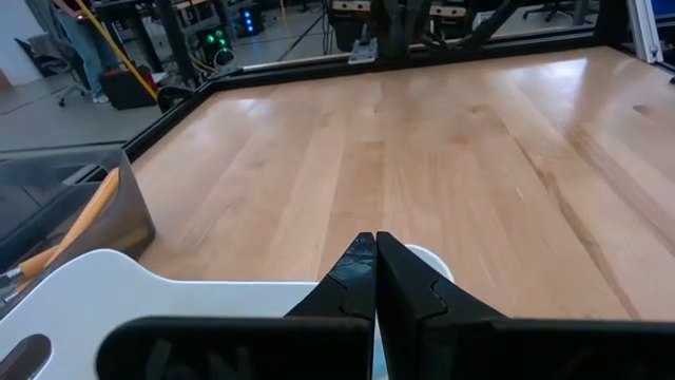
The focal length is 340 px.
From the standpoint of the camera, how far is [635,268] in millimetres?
212

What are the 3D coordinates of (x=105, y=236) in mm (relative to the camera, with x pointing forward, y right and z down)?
(280, -194, 36)

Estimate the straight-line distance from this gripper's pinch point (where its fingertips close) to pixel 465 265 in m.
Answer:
0.152

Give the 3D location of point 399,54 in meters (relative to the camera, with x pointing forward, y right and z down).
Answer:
(0.637, 0.110, -0.260)

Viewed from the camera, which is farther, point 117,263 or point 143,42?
point 143,42

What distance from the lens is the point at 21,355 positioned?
0.156 metres

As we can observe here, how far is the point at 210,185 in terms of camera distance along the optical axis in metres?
0.392

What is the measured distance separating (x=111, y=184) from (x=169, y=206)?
0.273 ft

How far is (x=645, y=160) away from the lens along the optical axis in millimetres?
300

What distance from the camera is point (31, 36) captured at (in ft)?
14.650

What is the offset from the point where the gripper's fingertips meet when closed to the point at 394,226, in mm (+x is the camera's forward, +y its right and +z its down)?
(173, 35, 8)

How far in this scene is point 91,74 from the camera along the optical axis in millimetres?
3787

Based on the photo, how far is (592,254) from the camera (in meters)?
0.225

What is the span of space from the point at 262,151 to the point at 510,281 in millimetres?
328

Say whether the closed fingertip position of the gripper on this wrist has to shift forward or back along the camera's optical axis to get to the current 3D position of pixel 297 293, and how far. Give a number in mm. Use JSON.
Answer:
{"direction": "forward", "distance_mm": 65}

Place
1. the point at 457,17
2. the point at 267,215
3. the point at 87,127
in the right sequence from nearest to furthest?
the point at 267,215
the point at 457,17
the point at 87,127

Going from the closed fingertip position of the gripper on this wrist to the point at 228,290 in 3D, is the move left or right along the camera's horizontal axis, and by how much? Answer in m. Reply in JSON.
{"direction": "left", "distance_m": 0.070}

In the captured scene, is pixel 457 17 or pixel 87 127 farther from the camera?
pixel 87 127

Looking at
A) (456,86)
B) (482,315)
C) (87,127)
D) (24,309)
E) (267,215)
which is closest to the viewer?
(482,315)

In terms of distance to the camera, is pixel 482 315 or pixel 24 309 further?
pixel 24 309

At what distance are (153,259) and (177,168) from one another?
17.5 centimetres

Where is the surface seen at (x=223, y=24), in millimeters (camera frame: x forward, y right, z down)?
(4152, -1433, -2061)

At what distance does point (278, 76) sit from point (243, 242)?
0.474 metres

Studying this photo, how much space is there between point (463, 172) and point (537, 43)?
0.417 m

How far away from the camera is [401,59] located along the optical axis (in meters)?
0.633

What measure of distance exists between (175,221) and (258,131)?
201 millimetres

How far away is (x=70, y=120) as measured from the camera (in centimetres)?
353.8
